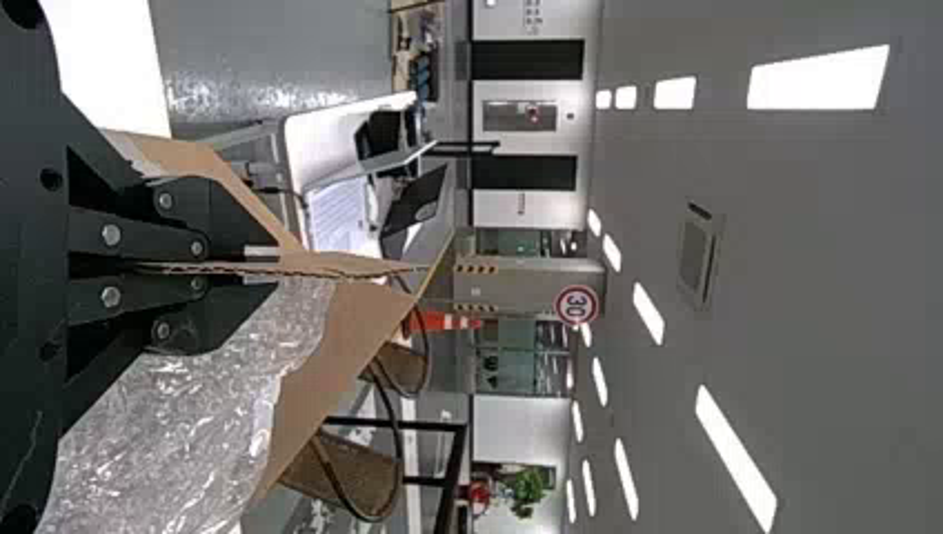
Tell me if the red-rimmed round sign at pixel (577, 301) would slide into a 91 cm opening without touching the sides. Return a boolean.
true
